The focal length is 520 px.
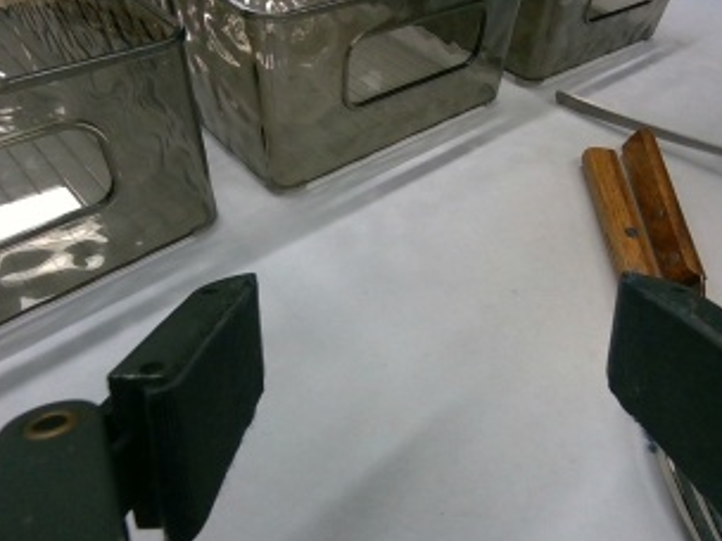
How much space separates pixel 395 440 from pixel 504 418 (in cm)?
3.5

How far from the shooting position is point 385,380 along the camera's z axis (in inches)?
6.52

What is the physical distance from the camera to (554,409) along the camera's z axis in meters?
0.159

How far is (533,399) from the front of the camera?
161 millimetres

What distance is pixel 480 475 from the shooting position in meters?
0.145

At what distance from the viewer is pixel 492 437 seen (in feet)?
0.501

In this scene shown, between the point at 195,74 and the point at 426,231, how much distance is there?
0.397 ft

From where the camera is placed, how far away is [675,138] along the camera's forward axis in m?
0.267

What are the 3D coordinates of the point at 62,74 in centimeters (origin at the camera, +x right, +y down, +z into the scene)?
(-7.8, -5.2, 14.0)

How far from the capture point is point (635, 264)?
190mm

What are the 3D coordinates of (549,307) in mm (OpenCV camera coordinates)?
(70, 14, 188)

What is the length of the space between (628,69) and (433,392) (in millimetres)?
280

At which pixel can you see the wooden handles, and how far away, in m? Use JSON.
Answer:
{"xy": [640, 214], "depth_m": 0.216}

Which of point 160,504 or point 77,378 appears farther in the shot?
point 77,378

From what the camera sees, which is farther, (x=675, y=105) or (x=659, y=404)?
(x=675, y=105)

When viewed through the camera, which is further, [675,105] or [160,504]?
[675,105]

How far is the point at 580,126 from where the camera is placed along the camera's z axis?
276mm

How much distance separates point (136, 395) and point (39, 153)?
0.212 metres
